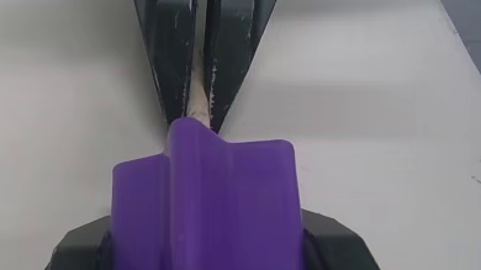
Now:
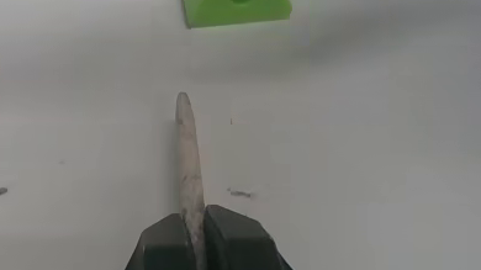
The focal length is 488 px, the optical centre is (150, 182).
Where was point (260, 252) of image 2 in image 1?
on the gripper
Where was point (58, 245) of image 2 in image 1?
out of view
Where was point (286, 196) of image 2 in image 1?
out of view
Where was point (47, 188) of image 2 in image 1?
out of view
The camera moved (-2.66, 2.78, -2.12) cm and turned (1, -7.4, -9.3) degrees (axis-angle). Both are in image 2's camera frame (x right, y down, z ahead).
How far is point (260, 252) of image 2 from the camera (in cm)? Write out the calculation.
Match in image 1: it moves with the camera, so can't triangulate
Depth ≈ 7.5 cm
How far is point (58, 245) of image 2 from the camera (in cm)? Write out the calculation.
Match in image 1: out of view, so can't triangulate
Depth ≈ 11.0 cm
